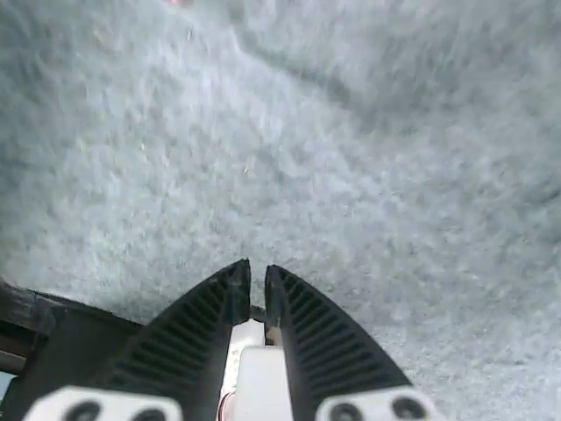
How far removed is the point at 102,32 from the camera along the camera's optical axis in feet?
0.49

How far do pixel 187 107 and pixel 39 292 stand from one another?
0.14 meters

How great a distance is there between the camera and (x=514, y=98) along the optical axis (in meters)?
0.16

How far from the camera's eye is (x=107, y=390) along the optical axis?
6.8 cm

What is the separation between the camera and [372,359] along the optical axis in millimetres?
83

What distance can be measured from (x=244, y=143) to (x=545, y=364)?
0.23 metres

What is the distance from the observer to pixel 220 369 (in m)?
0.09

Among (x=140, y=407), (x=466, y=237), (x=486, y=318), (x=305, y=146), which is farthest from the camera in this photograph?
(x=486, y=318)

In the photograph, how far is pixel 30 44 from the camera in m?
0.15

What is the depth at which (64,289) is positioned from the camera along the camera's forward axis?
22.0 centimetres

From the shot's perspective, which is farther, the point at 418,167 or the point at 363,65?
the point at 418,167

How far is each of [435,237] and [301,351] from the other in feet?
0.43

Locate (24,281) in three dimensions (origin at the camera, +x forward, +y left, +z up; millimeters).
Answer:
(218, 146, -39)

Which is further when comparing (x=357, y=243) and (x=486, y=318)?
(x=486, y=318)

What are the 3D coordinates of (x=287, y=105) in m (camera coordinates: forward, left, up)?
(0.165, 0.001, 0.044)

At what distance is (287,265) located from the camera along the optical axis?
212 millimetres

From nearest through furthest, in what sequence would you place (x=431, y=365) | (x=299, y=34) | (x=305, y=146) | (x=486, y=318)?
(x=299, y=34) → (x=305, y=146) → (x=486, y=318) → (x=431, y=365)

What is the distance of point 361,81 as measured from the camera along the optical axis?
0.524ft

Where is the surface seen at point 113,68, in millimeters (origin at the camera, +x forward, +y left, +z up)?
(158, 70, 57)

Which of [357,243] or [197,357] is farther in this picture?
[357,243]

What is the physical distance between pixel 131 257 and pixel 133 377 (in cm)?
14.6

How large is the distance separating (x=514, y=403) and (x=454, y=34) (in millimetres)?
249

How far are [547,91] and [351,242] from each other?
106 mm
